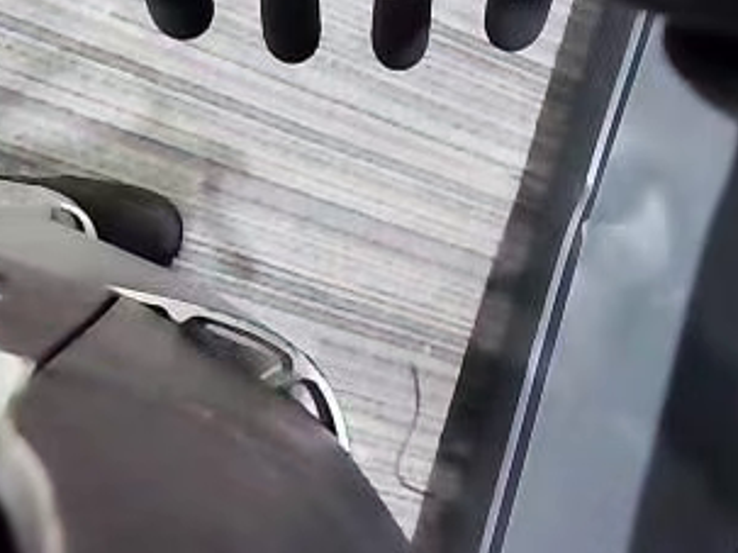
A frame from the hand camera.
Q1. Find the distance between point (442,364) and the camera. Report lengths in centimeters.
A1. around 61.8 cm

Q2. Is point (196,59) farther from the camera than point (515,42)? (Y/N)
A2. Y

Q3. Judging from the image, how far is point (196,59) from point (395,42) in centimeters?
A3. around 43.4 cm

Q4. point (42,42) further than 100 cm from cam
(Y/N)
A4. N

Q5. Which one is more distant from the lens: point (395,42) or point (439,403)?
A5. point (439,403)

